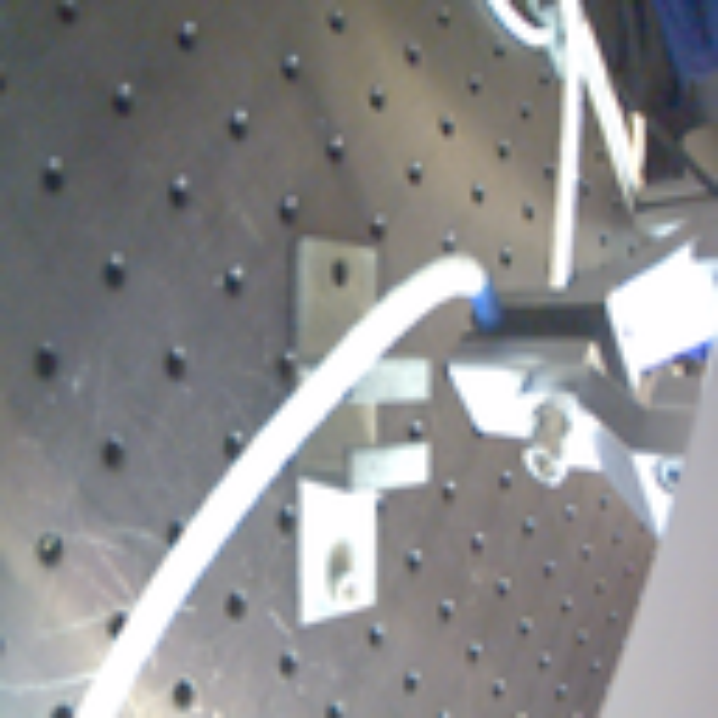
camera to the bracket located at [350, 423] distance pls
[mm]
~175 millimetres.
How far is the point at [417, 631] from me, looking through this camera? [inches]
~7.8 inches.
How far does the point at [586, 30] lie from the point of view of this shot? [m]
~0.287 metres.
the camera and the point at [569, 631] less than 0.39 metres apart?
Yes.
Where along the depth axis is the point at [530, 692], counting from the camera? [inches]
~9.5 inches.
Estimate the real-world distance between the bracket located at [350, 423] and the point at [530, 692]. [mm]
~139 millimetres.
